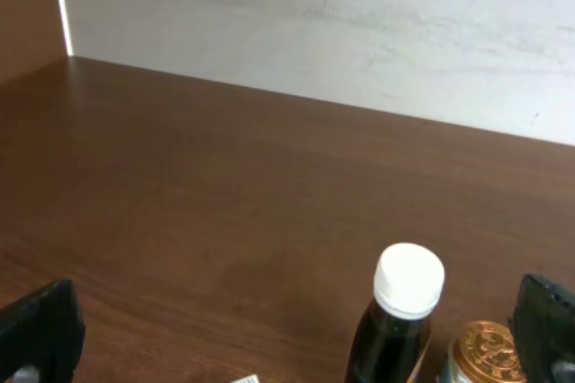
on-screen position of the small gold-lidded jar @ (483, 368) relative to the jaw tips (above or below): below
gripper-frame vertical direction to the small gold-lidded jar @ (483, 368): down
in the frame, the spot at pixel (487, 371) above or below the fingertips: below
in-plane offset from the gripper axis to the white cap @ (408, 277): 4.8 centimetres right and 7.0 centimetres down
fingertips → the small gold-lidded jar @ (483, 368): 18.1 centimetres
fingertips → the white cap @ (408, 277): 11.8 centimetres
